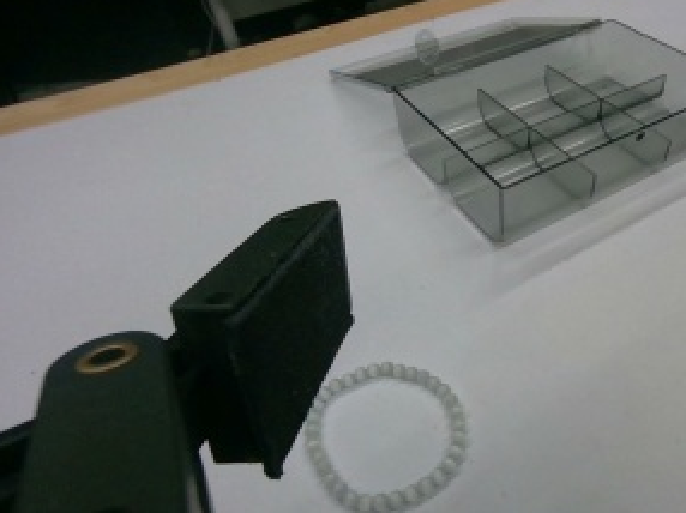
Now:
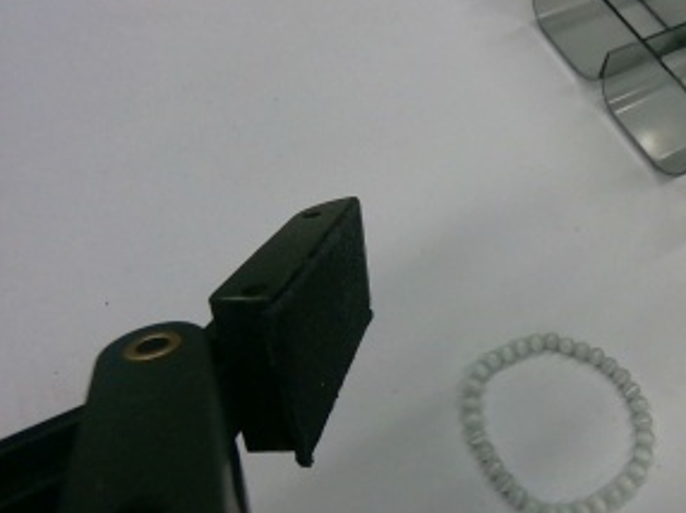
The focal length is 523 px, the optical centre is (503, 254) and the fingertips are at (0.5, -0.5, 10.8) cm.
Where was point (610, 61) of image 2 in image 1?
[447, 167]
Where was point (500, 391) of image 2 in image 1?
[339, 410]
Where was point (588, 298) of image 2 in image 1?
[423, 335]
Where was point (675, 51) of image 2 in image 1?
[510, 157]
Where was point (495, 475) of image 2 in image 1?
[324, 476]
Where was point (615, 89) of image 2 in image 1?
[458, 188]
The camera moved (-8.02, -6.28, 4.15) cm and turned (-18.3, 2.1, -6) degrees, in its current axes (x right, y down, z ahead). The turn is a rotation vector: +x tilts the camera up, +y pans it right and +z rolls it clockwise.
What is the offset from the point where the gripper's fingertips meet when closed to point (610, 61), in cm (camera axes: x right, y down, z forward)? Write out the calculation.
Match in image 1: (447, 167)
Lens distortion: small
Corrected for the turn = (447, 167) rotated by (18.3, -2.1, 6) degrees = (440, -29)
Shift in x = 440 − 610 = -170 px
Pixels from centre = 440 − 503 = -63 px
Depth = (focal length × move right − pixels from centre × move ahead) / shift = (523 × (-8.02) − (-63) × 4.15) / (-170) = (-4194.46 − (-261.45)) / (-170) = -3933.01 / (-170) = 23.1 cm
Right of the camera = (x − centre x) × depth / focal length = (610 − 503) × 23.1 / 523 = 4.7 cm
Down from the camera = (y − centre y) × depth / focal length = (61 − 254) × 23.1 / 523 = -8.5 cm
From the fingertips = (right, down, depth) − fingertips = (4.7, -8.5, 23.1) − (0.5, -0.5, 10.8) = (4.2, -8.0, 12.3) cm
Between the fingers? no
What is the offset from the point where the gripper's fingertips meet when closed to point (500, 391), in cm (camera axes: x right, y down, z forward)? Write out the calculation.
Match in image 1: (339, 410)
Lens distortion: small
Corrected for the turn = (339, 410) rotated by (18.3, -2.1, 6) degrees = (318, 221)
Shift in x = 318 − 500 = -182 px
Pixels from centre = 318 − 503 = -185 px
Depth = (focal length × move right − pixels from centre × move ahead) / shift = (523 × (-8.02) − (-185) × 4.15) / (-182) = (-4194.46 − (-767.75)) / (-182) = -3426.71 / (-182) = 18.8 cm
Right of the camera = (x − centre x) × depth / focal length = (500 − 503) × 18.8 / 523 = -0.1 cm
Down from the camera = (y − centre y) × depth / focal length = (391 − 254) × 18.8 / 523 = 4.9 cm
From the fingertips = (right, down, depth) − fingertips = (-0.1, 4.9, 18.8) − (0.5, -0.5, 10.8) = (-0.6, 5.4, 8.0) cm
Between the fingers? no
